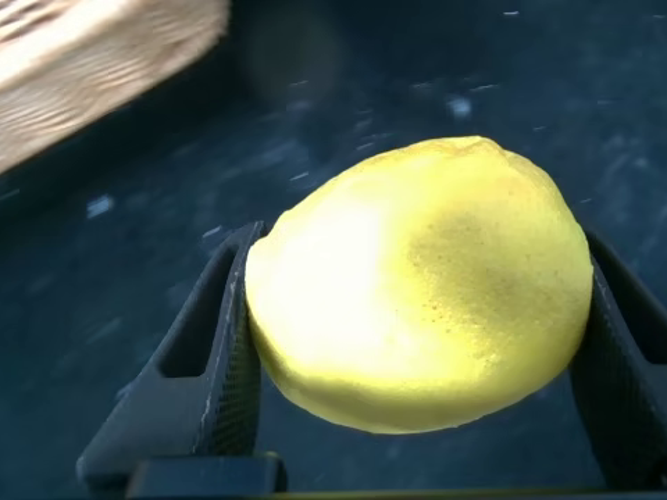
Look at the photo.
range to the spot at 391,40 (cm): 19.1
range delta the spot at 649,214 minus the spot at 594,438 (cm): 12.9
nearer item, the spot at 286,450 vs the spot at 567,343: spot at 567,343
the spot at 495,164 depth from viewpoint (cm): 8.3
